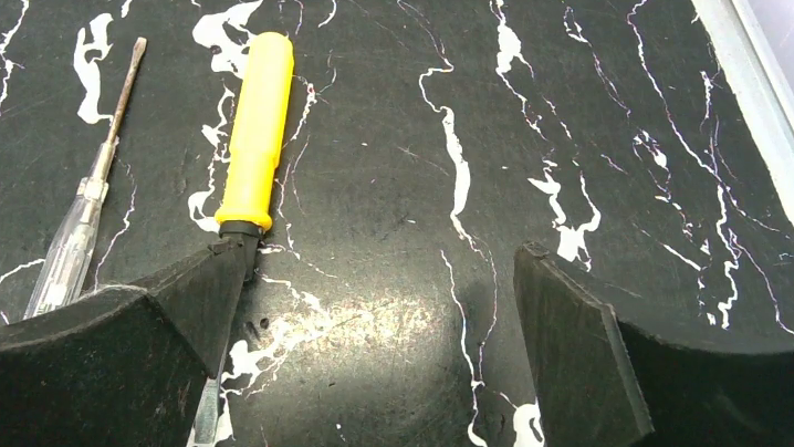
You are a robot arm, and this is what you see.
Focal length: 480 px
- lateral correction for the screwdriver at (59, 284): left
